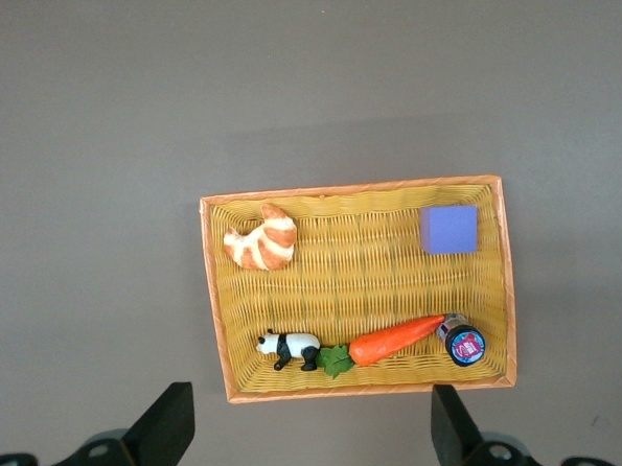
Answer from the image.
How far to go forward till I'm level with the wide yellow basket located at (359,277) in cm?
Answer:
43.0 cm
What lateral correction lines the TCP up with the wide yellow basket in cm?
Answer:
right: 4.0 cm
